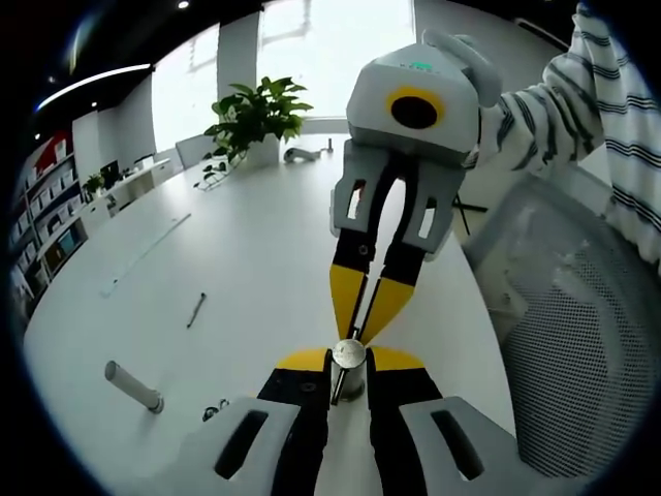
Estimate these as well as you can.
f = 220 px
Comparing how far the thin grey rod at <196, 309> and the point at <492, 374> are from the camera, the nearer is the point at <492, 374>.
The camera sees the point at <425, 147> at a depth of 11.0 centimeters.
The distance from the camera to the point at <408, 430> is 4.4 centimeters.
The distance from the camera to the point at <294, 351> comes out to 18.0 centimeters.
Comparing how far the point at <178, 314> and the point at <417, 190> are from the camera, the farther is the point at <178, 314>.
The camera depth at the point at <375, 311> is 12.4 centimeters.
